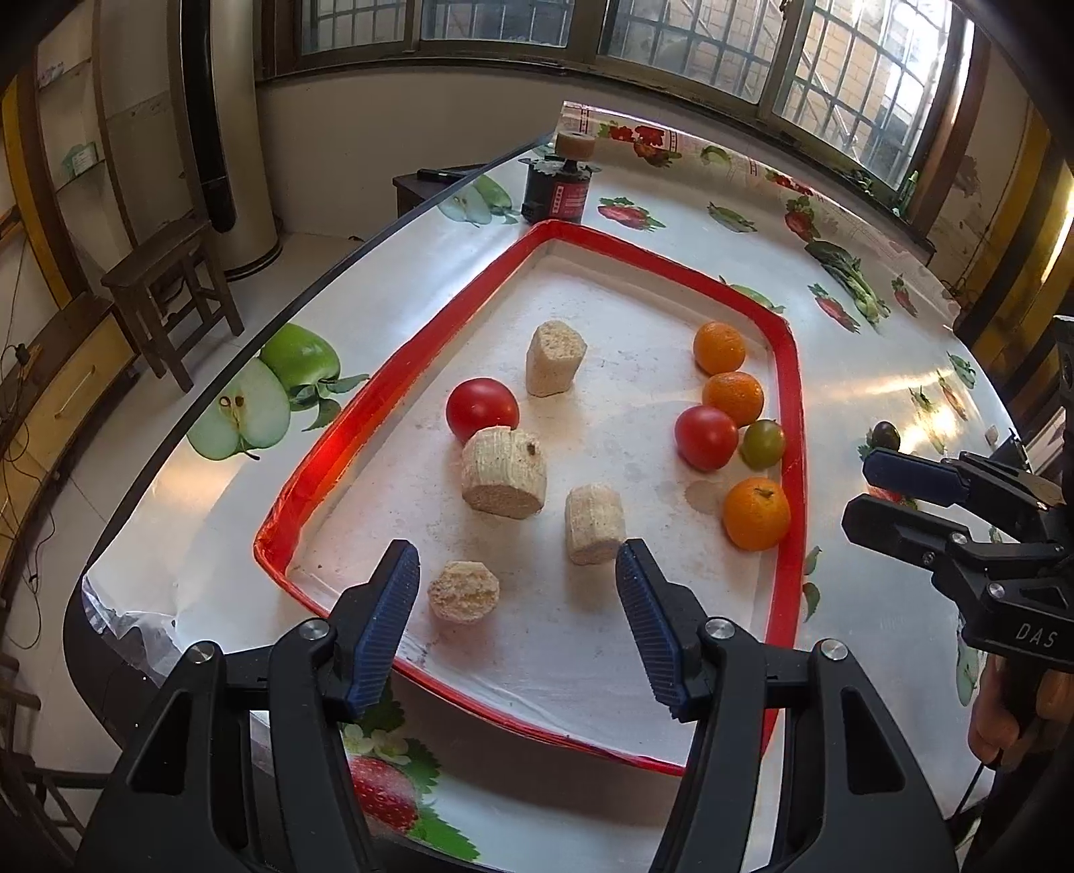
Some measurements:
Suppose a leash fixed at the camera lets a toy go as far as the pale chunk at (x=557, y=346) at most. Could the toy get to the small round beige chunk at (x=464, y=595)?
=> yes
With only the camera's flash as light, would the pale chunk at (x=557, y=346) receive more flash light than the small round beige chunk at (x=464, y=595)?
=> no
